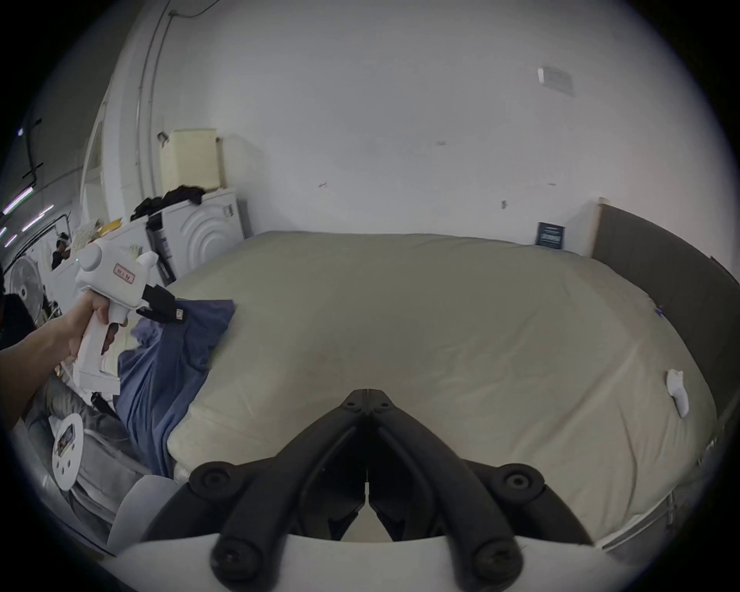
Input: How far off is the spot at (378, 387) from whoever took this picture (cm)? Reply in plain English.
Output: Roughly 31.1 centimetres from the viewpoint.
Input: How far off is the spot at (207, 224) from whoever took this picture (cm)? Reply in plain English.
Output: Roughly 98.1 centimetres from the viewpoint.
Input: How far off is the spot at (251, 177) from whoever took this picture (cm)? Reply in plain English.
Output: Roughly 119.7 centimetres from the viewpoint.
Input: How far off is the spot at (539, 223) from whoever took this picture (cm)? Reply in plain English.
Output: Roughly 89.7 centimetres from the viewpoint.
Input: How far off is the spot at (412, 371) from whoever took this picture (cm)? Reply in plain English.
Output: Roughly 33.1 centimetres from the viewpoint.
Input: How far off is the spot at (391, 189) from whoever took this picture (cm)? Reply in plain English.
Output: Roughly 104.7 centimetres from the viewpoint.
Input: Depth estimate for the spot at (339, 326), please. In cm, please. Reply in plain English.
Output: About 44.0 centimetres.
